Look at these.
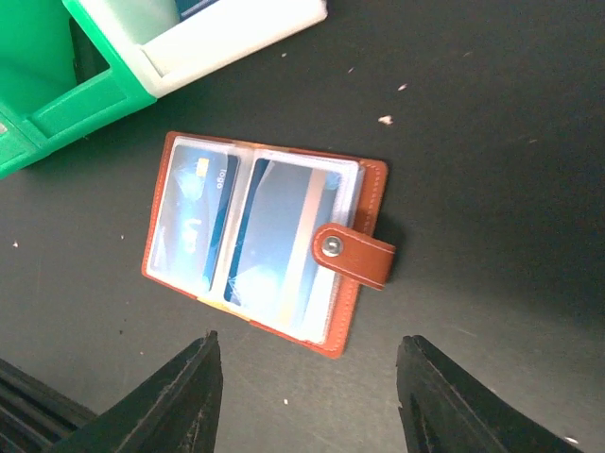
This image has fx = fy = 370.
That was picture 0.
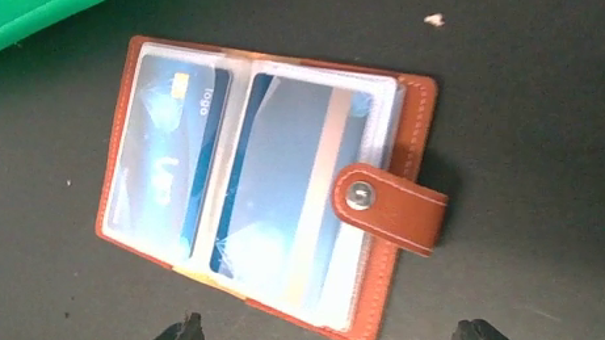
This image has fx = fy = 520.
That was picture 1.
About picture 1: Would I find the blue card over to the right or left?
Left

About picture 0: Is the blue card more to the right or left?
Left

